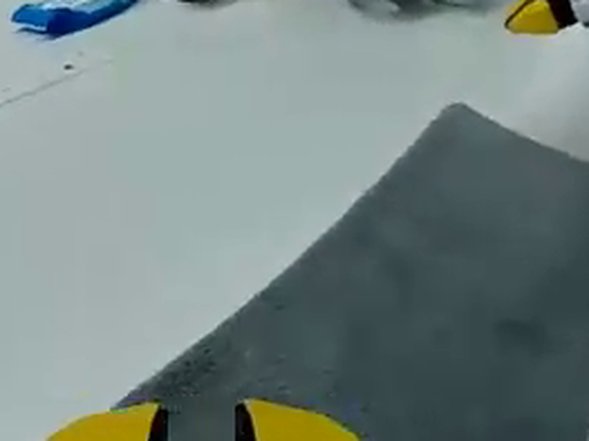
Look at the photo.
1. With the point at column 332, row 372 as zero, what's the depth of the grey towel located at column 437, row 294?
About 3.9 cm
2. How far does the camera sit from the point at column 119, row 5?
About 57.3 cm
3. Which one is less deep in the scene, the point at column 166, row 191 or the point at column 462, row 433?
The point at column 462, row 433
